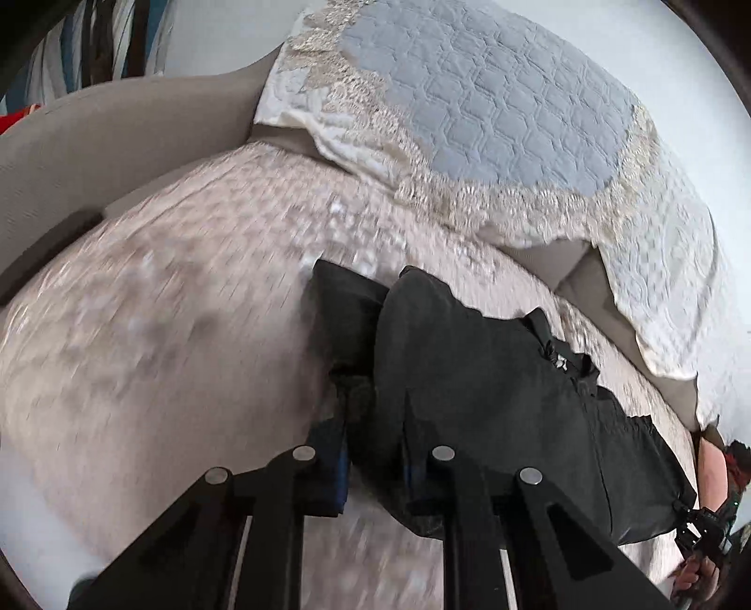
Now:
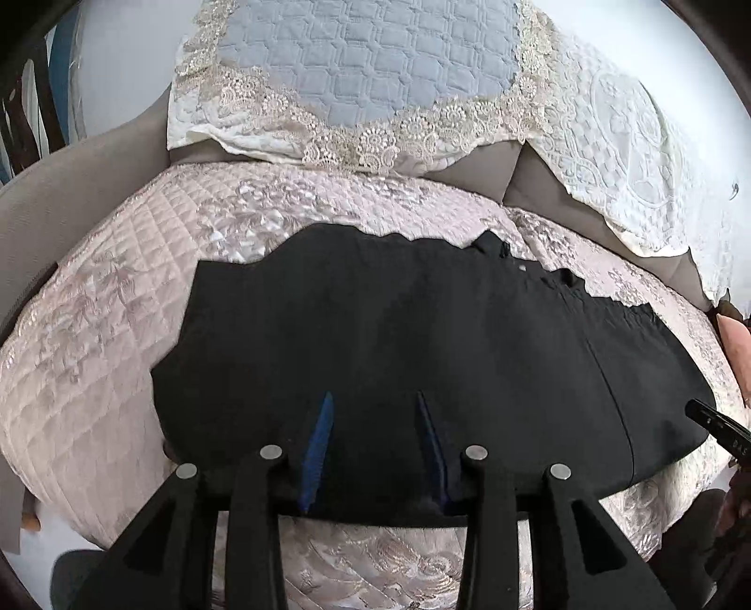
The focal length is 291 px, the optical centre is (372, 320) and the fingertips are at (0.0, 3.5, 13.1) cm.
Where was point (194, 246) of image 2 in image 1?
[281, 266]
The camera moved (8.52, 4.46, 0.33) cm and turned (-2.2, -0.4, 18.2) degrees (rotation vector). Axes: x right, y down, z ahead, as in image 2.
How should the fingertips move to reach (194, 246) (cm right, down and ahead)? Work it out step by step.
Match in image 1: (281, 266)
Lens distortion: too large to triangulate
Depth by eye ≈ 24.2 cm
Right of the camera ≈ -17.7 cm
Down from the camera ≈ -7.4 cm
From the fingertips = (right, down, depth) - fingertips = (-17.7, -7.4, 24.2) - (0.0, 3.5, 13.1) = (-17.7, -10.9, 11.1) cm
Between the fingers? no
